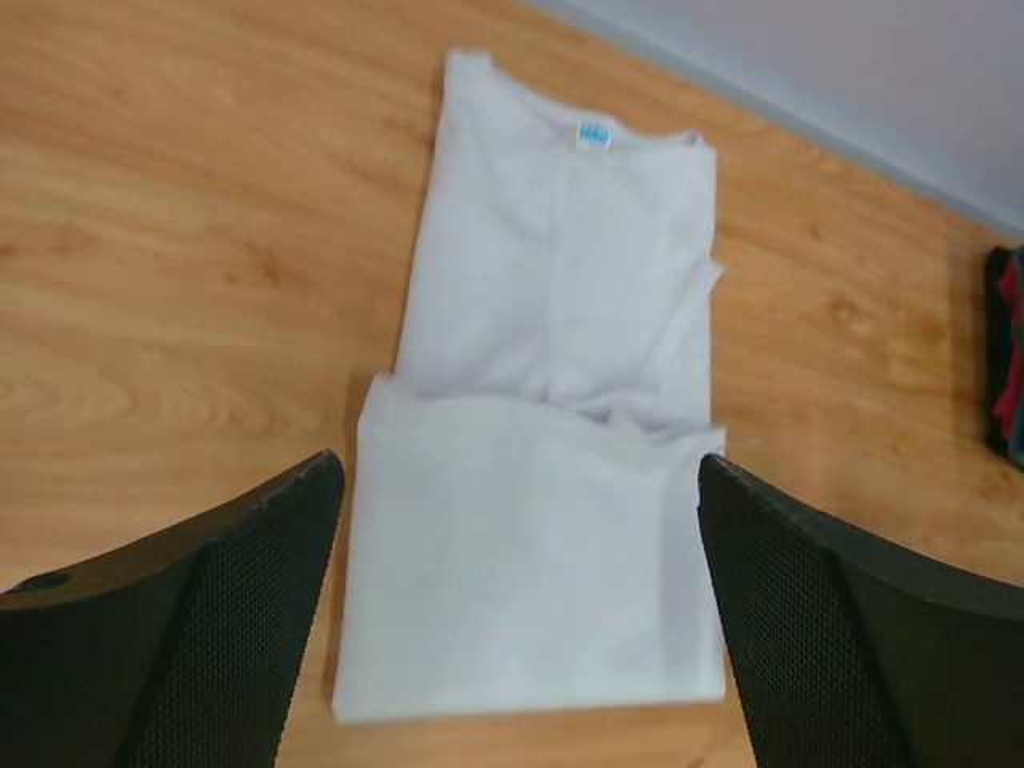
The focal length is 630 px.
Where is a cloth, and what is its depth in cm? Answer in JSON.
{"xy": [528, 572], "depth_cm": 35.9}
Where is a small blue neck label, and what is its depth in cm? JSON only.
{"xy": [592, 135], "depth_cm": 44.3}
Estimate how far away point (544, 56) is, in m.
0.443
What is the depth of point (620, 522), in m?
0.393
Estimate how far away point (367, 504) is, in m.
0.323
